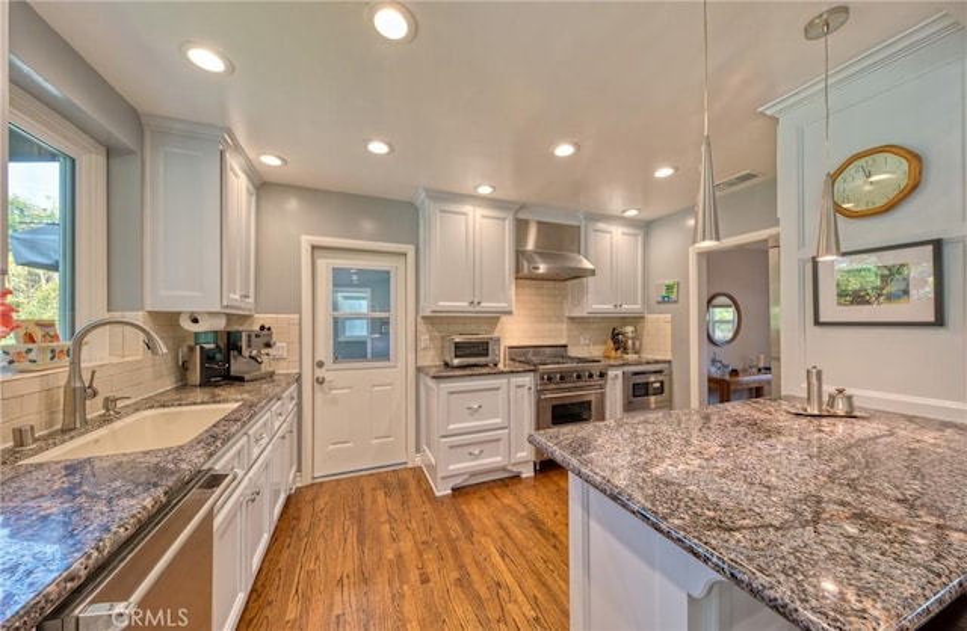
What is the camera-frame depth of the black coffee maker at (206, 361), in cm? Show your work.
Edges: (205, 332), (205, 385)
True size parallel to the image plane ≈ 33.9 cm
Apparent size = 385 - 332 = 53 px
Focal length ≈ 350 px
Distance = focal length * true size / apparent size = 350 * 33.9 / 53 = 223.9 cm
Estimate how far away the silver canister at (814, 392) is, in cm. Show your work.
Edges: (814, 365), (814, 414)
True size parallel to the image plane ≈ 19.4 cm
Apparent size = 414 - 365 = 49 px
Distance = focal length * true size / apparent size = 350 * 19.4 / 49 = 138.6 cm
